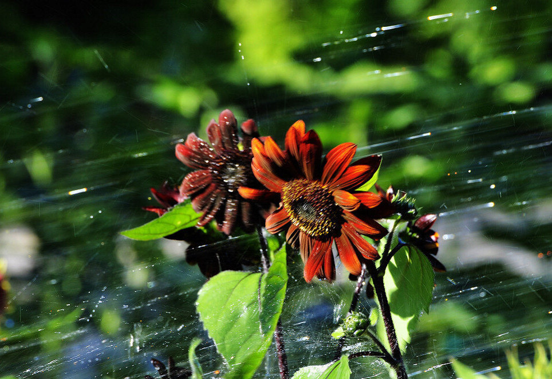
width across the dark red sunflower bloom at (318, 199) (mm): 99
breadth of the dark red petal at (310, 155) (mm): 13
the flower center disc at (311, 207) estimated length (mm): 43
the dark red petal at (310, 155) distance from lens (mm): 317
